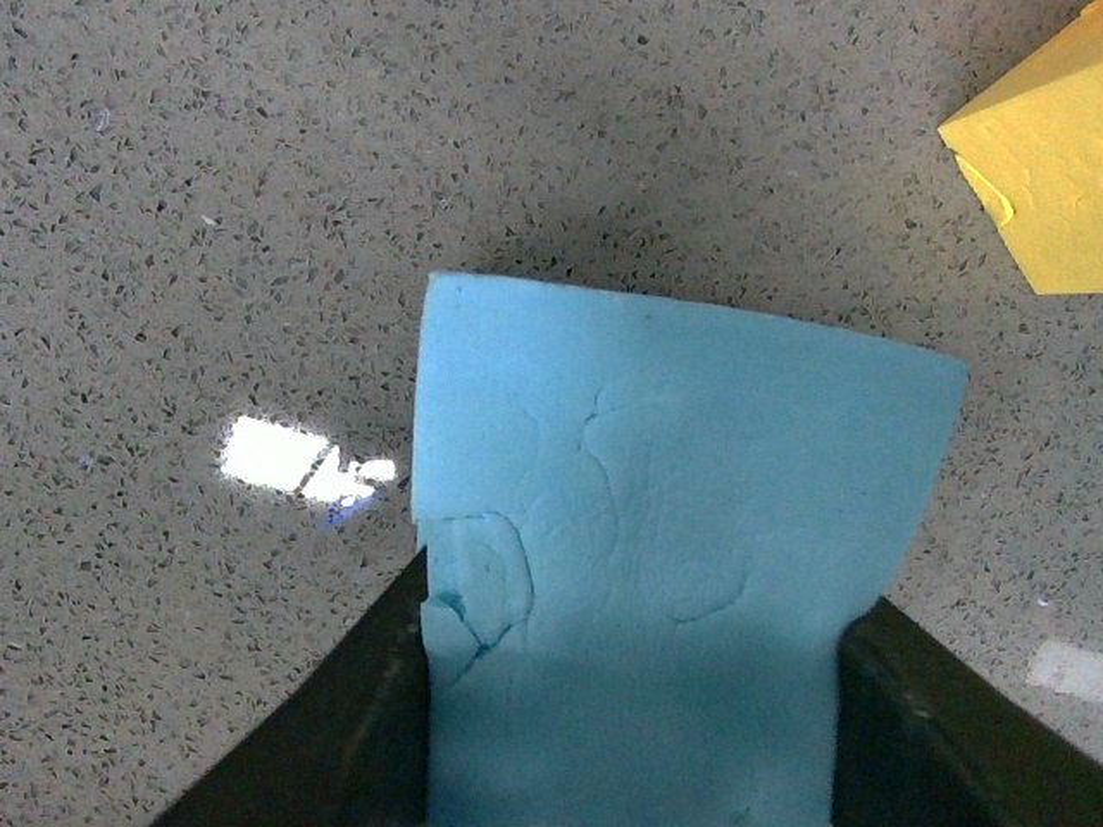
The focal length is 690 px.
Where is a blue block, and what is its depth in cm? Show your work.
Position in the image: (667, 491)
Endpoints: (428, 548), (881, 589)
Span in the image = √((881 - 428)² + (589 - 548)²) = 455 px
Real span ≈ 5.1 cm
Distance from the camera = focal length · real span / span in the image = 690 · 5.1 / 455 = 7.7 cm
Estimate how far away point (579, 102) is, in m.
0.179
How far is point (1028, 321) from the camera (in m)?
0.201
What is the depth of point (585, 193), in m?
0.181
